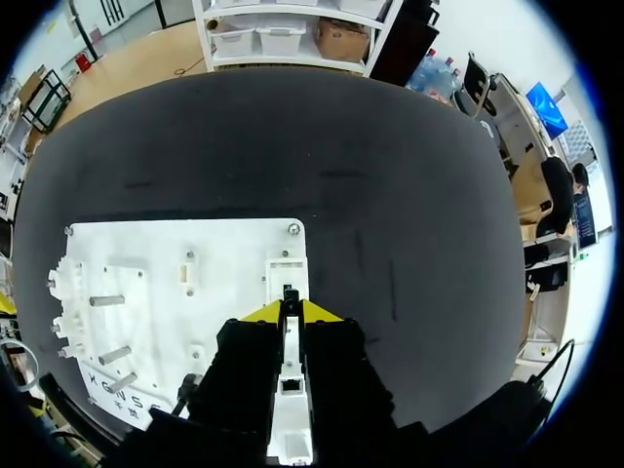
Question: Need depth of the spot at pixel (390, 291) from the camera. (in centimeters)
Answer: 16.9 cm or so.

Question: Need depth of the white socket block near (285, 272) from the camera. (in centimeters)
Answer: 13.8 cm or so.

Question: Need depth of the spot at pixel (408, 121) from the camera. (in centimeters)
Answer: 22.6 cm or so.

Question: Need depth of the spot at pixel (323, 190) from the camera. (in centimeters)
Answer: 18.4 cm or so.

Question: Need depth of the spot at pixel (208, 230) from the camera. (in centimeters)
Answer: 15.9 cm or so.

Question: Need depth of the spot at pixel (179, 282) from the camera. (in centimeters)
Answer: 14.6 cm or so.

